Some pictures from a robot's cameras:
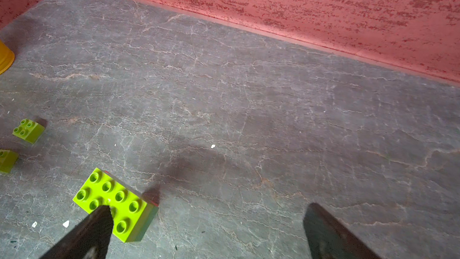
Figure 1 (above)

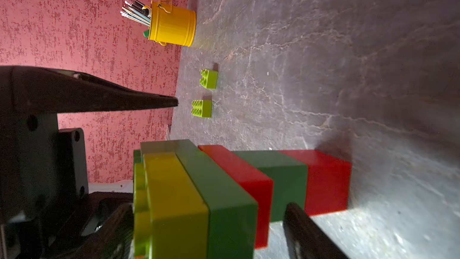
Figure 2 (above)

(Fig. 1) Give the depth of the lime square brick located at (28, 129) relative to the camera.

35.7 centimeters.

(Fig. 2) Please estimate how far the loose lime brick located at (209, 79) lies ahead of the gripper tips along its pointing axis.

28.5 centimeters.

